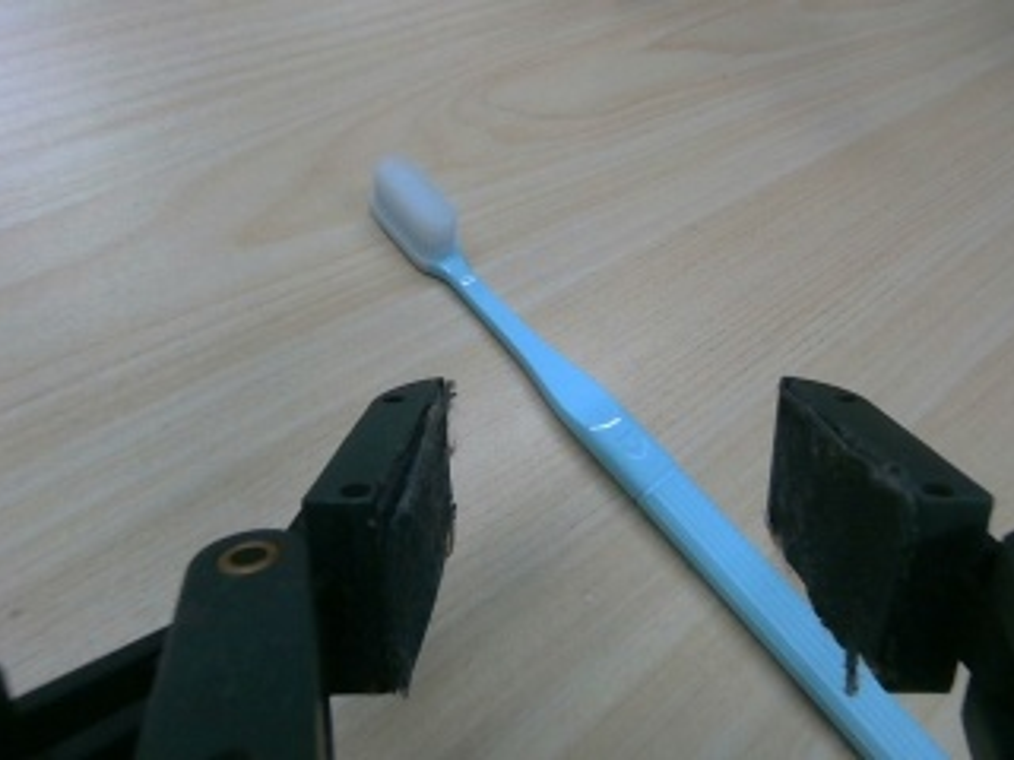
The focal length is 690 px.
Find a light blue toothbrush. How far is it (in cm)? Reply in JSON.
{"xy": [410, 207], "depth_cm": 16.5}
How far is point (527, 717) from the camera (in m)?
0.122
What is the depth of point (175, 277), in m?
0.156
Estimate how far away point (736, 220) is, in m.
0.204
